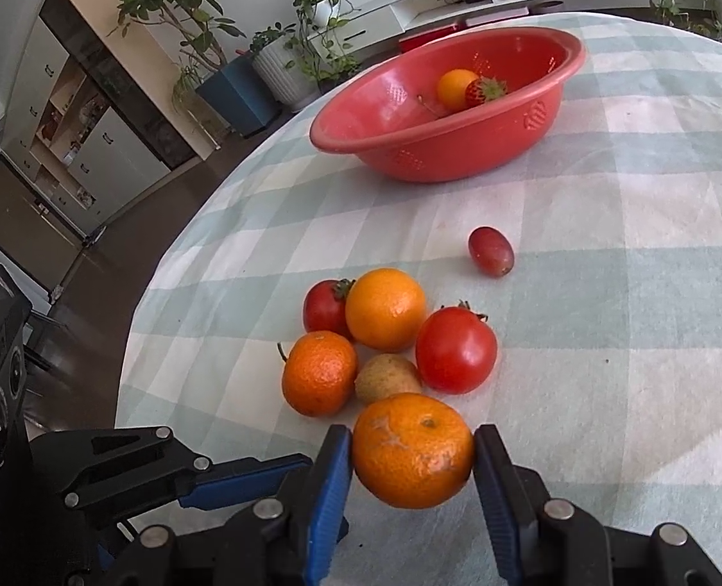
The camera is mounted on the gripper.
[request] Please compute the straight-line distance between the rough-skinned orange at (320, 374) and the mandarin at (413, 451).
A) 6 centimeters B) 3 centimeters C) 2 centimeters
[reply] A
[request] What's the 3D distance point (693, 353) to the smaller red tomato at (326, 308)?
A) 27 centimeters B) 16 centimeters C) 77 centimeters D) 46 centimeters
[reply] B
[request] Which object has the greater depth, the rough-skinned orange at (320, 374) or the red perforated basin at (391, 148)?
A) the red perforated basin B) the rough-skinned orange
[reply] A
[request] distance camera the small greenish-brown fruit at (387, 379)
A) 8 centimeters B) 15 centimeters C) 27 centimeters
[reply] B
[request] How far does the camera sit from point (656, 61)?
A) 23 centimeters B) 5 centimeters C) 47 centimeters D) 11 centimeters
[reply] A
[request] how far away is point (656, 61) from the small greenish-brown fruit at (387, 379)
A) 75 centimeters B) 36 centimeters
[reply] B
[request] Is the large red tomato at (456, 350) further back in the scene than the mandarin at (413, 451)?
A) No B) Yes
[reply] B
